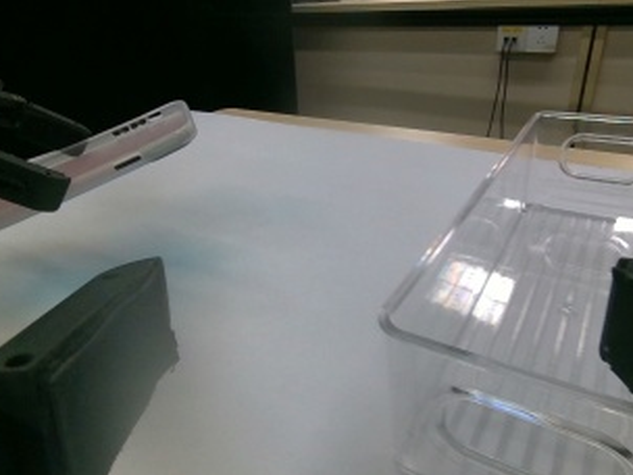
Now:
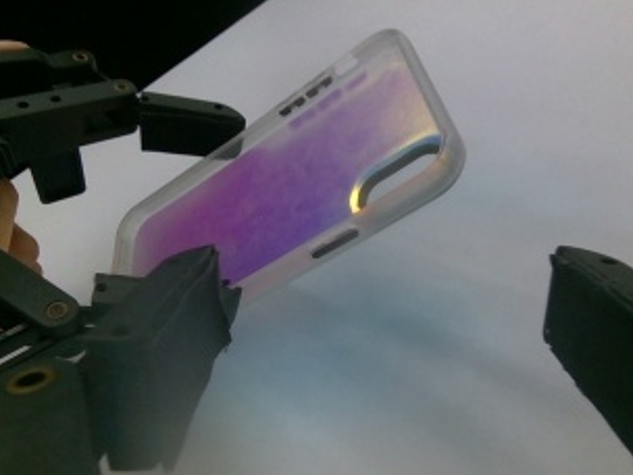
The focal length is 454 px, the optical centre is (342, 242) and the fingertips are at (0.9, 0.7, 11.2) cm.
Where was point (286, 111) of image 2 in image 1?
[117, 133]
